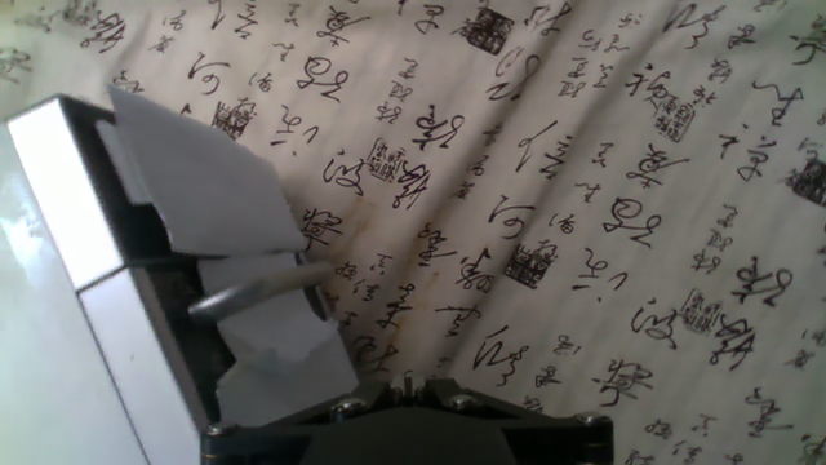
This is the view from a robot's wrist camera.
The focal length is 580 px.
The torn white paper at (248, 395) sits 272 mm from the camera.
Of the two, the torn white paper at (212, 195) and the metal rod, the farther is the torn white paper.
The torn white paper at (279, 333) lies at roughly 330 mm from the camera.
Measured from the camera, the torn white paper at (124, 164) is 257 mm away.
